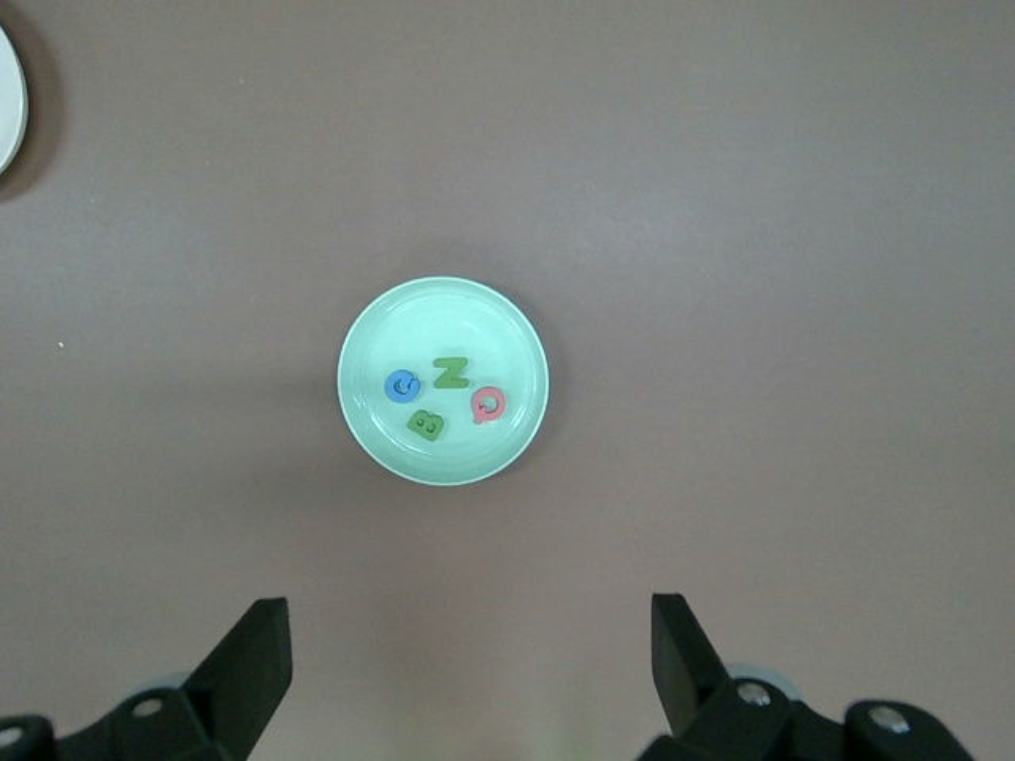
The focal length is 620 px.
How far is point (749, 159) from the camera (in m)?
0.560
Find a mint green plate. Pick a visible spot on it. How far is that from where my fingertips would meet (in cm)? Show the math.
Where the fingertips would meet: at (470, 606), depth ≈ 16.4 cm
Mint green plate: at (441, 360), depth ≈ 59.3 cm
Forward = object depth - fingertip depth = 59.3 - 16.4 = 42.9 cm
Right of the fingertips ≈ -5.6 cm
Down from the fingertips ≈ -8.1 cm
Distance = √(forward² + right² + down²) = √(42.9² + (-5.6)² + (-8.1)²) = 44.0 cm
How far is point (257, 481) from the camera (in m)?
0.620
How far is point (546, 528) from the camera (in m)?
0.621
